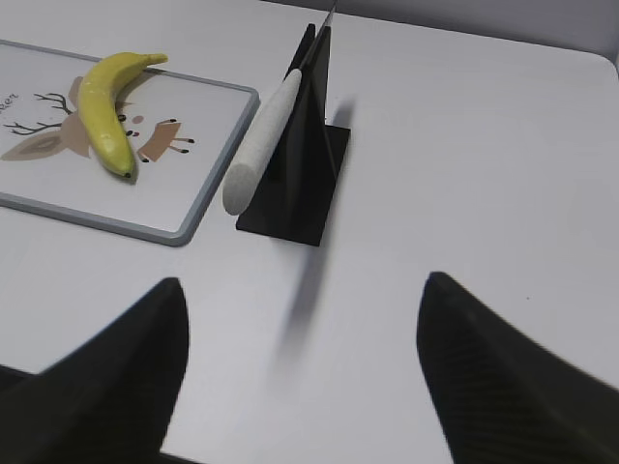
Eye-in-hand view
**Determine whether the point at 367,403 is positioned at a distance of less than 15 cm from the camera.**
no

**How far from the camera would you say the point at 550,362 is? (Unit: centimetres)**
8.0 cm

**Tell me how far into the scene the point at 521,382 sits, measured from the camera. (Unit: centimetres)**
7.4 cm

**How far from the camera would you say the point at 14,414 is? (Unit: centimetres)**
6.5 cm

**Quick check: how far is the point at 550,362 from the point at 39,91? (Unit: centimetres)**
57.6 cm

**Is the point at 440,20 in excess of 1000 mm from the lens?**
no

